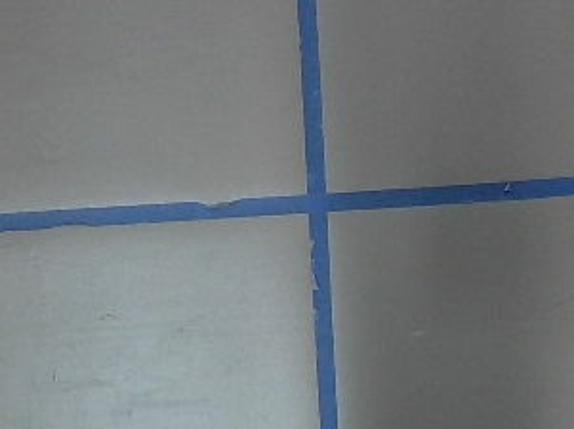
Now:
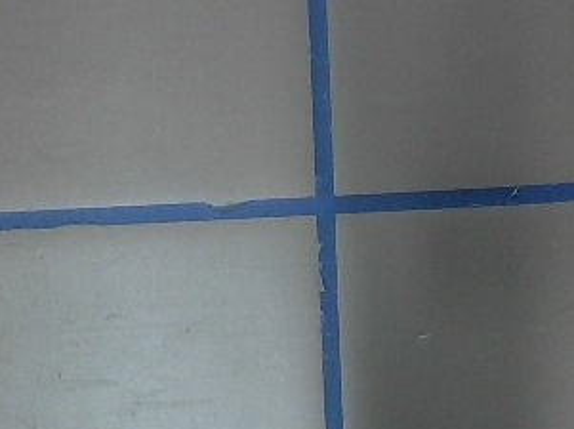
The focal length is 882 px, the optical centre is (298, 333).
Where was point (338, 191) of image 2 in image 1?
[330, 189]
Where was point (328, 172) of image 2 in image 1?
[321, 170]
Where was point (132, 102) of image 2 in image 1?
[123, 102]
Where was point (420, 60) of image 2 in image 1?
[410, 56]
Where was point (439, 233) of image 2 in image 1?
[432, 230]
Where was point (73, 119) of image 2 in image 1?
[64, 120]
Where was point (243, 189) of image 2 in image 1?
[235, 188]
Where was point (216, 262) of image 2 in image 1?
[209, 261]
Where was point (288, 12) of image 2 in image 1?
[278, 10]
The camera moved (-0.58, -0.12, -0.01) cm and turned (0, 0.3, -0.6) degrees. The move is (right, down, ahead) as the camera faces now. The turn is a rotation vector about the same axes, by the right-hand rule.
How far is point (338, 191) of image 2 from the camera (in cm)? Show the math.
In image 1: (330, 189)
Lens distortion: small
Without the rotation = (330, 189) rotated by (0, -0.3, 0.6) degrees = (327, 189)
Disparity in x = 327 − 338 = -11 px
Pixels from centre = 327 − 298 = 29 px
Depth = (focal length × move right − pixels from centre × move ahead) / disparity = (882 × (-0.58) − 29 × (-0.01)) / (-11) = (-511.56 − (-0.29)) / (-11) = -511.27 / (-11) = 46.5 cm
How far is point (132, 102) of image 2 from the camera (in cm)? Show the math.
In image 1: (123, 102)
Lens distortion: small
Without the rotation = (123, 102) rotated by (0, -0.3, 0.6) degrees = (121, 100)
Disparity in x = 121 − 132 = -11 px
Pixels from centre = 121 − 298 = -177 px
Depth = (focal length × move right − pixels from centre × move ahead) / disparity = (882 × (-0.58) − (-177) × (-0.01)) / (-11) = (-511.56 − 1.77) / (-11) = -513.33 / (-11) = 46.7 cm
